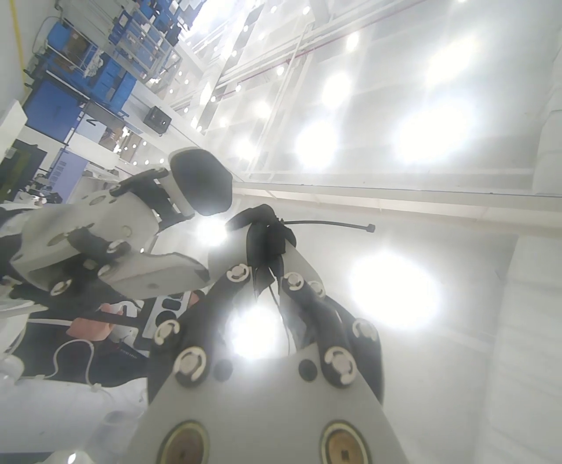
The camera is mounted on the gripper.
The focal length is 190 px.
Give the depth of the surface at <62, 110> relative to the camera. 450 centimeters.
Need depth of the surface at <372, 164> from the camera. 578 centimeters.
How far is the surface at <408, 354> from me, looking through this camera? 455 centimeters.
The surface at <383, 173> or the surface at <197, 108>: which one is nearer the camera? The surface at <383, 173>.
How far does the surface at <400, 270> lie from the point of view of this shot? 498 centimeters.
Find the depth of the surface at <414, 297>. 471 centimeters.
